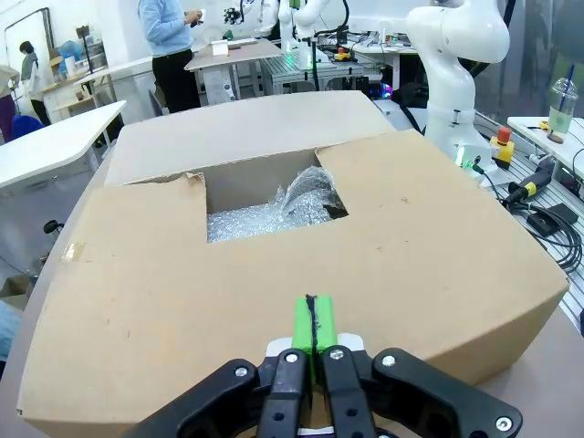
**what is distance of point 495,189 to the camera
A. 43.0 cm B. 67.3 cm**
B

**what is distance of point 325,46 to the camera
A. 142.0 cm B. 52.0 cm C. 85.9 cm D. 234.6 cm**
D

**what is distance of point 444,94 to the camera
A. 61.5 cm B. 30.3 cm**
A

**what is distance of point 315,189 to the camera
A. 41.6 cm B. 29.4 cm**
B

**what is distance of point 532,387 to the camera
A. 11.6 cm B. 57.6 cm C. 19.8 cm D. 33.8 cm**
C

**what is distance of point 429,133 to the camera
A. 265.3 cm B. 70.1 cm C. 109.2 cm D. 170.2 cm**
B

